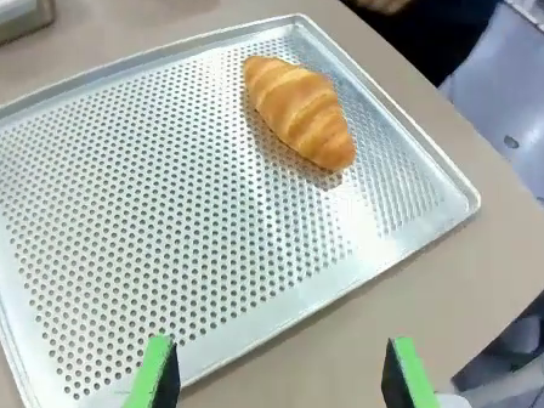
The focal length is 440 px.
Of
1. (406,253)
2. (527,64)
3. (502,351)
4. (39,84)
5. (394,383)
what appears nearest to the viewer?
(394,383)

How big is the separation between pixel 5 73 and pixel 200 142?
246 millimetres

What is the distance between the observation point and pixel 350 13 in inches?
21.11

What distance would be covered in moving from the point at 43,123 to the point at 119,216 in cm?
13.6

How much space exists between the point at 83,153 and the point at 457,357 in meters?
0.35

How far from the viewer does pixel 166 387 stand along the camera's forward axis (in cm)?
11.9

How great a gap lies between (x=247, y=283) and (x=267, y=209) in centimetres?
6.6

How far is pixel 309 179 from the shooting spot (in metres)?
0.37

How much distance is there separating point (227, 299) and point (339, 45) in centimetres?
33.2

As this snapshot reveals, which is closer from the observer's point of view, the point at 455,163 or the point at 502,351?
the point at 455,163

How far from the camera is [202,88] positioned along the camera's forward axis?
0.42m

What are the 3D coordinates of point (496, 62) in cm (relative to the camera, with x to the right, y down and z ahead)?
(124.7, -80.9, 216.4)

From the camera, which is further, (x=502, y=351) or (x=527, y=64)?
(x=527, y=64)

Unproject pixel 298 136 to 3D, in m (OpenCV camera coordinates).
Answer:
(0.022, -0.057, 0.366)

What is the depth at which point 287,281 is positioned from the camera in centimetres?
31.9

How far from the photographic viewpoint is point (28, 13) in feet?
1.37

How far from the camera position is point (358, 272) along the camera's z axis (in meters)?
0.33

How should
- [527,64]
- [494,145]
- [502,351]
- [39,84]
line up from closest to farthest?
[39,84] < [502,351] < [494,145] < [527,64]

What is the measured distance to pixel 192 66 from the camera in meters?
0.43

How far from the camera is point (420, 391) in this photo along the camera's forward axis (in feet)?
0.35

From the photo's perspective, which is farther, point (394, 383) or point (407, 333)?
point (407, 333)

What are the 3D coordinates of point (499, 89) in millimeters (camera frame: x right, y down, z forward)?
(1175, -610, 2025)

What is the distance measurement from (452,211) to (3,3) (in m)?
0.51
